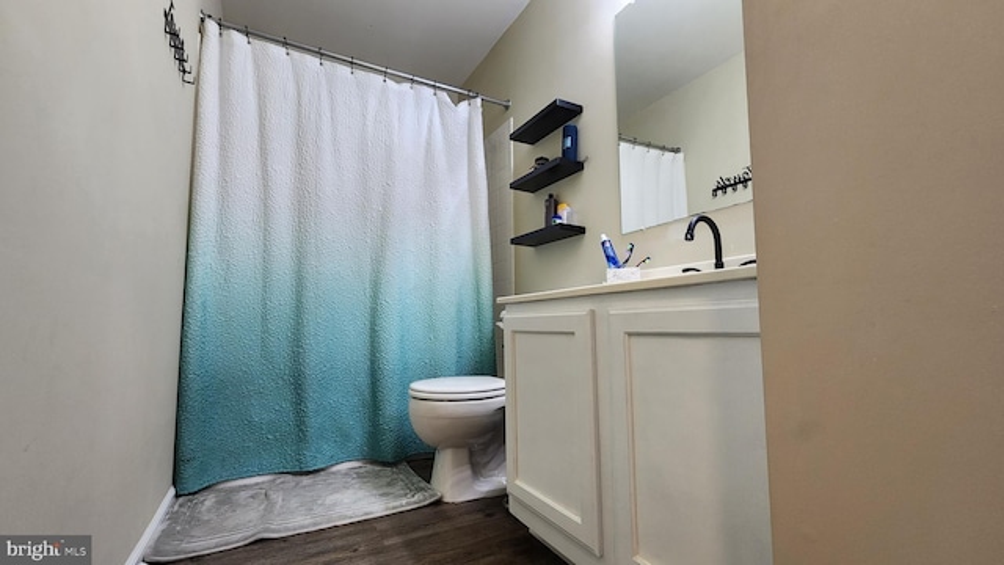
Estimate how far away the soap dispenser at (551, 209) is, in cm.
191.0
